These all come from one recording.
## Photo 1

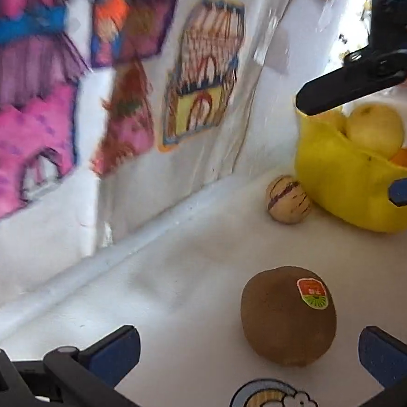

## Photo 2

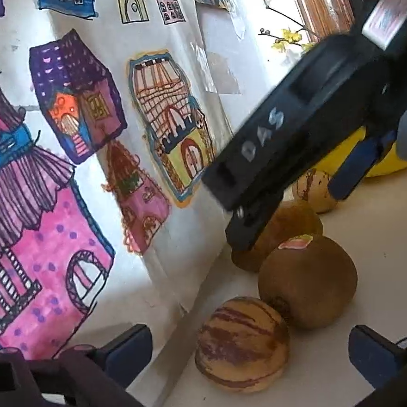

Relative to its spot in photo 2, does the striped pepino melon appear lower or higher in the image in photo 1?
Higher.
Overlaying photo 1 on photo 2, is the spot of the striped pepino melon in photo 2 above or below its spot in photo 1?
Below.
